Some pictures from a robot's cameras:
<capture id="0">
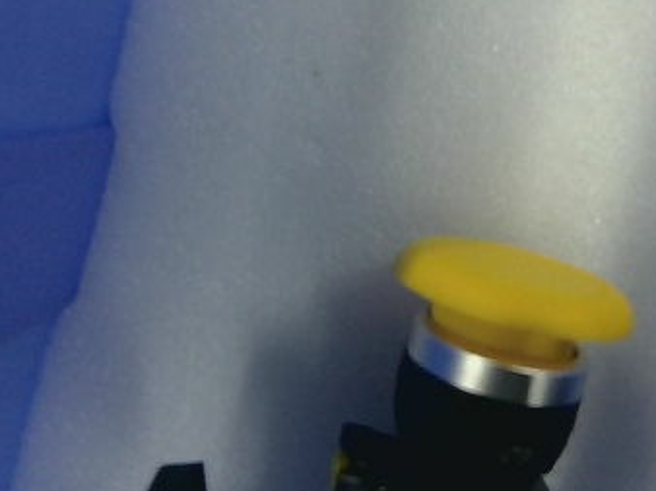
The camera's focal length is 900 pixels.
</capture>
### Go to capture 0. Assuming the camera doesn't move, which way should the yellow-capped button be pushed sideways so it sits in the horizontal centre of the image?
Left

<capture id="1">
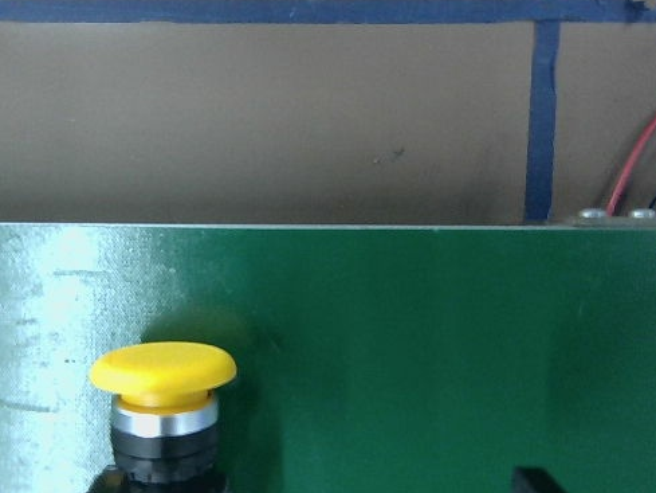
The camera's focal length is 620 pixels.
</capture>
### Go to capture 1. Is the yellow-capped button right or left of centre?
Left

